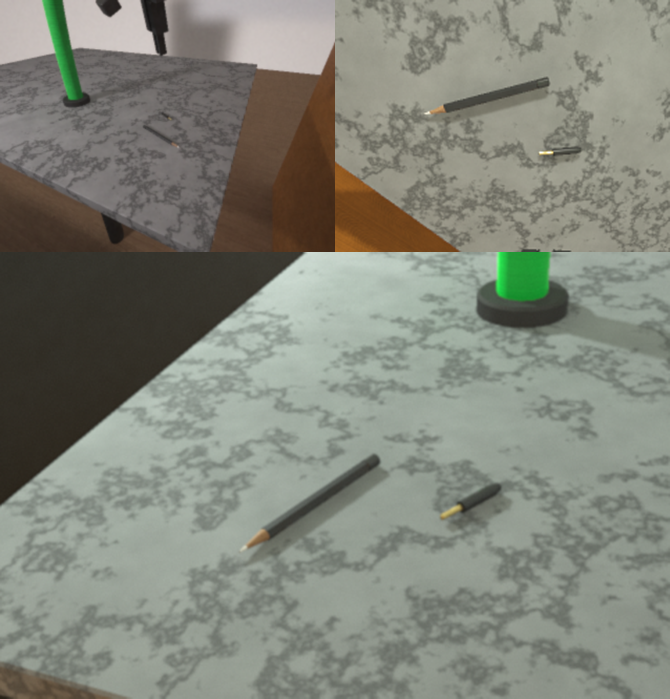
How far away from the viewer does the plug @ [562, 150] sit? Tell me briefly.
Answer: Along the camera's viewing axis, the plug @ [562, 150] is 299 mm out.
distance from camera to the pencil @ [493, 96]? Tell me briefly.
Answer: Along the camera's viewing axis, the pencil @ [493, 96] is 281 mm out.
What is the distance between the camera and pixel [632, 70]? Tell me briefly.
Answer: Pixel [632, 70] has a depth from the camera of 273 mm.
ok so pixel [562, 181] and pixel [564, 78], which one is further away from the camera in this shot
Tell me briefly.
Answer: Out of pixel [562, 181] and pixel [564, 78], the one further from the camera is pixel [562, 181].
what is distance of pixel [409, 9] to the camera
Tell me briefly.
Answer: Looking through the camera, pixel [409, 9] is about 268 mm away.
